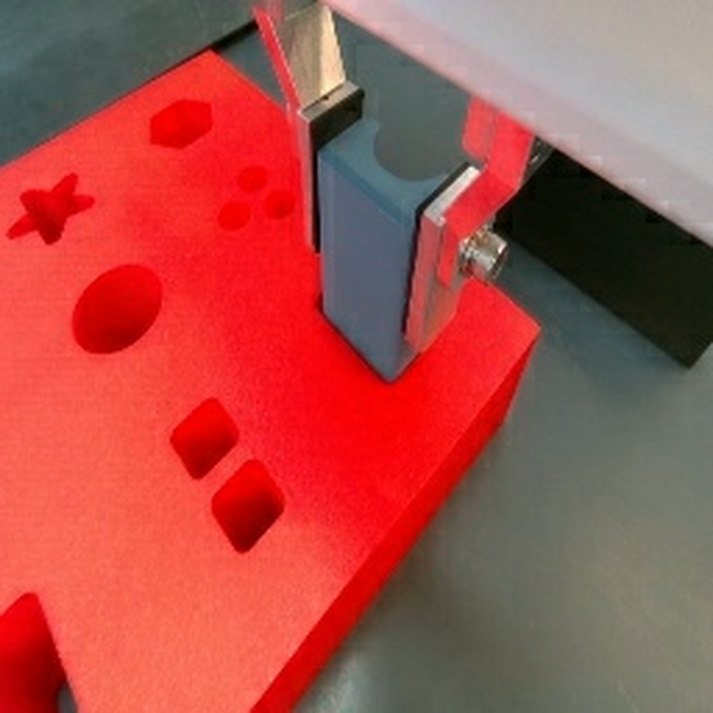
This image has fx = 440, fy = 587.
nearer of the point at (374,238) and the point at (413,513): the point at (374,238)
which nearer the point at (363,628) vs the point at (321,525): the point at (321,525)
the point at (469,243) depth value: 10.9 cm
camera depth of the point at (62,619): 12.5 cm
